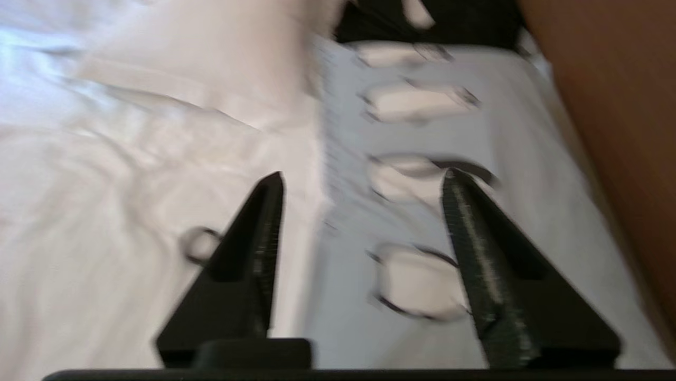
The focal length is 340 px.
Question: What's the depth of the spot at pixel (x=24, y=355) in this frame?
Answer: The depth is 16.0in.

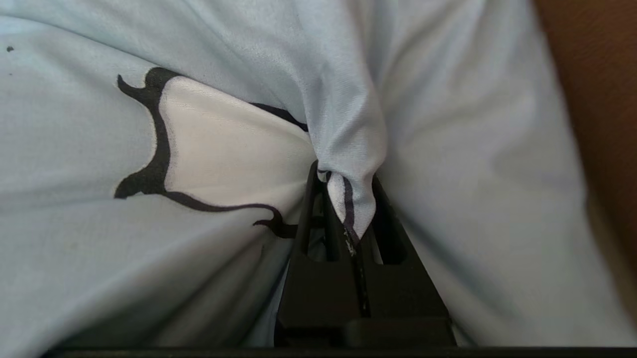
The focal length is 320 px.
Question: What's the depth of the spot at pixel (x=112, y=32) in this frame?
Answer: The depth is 6.0in.

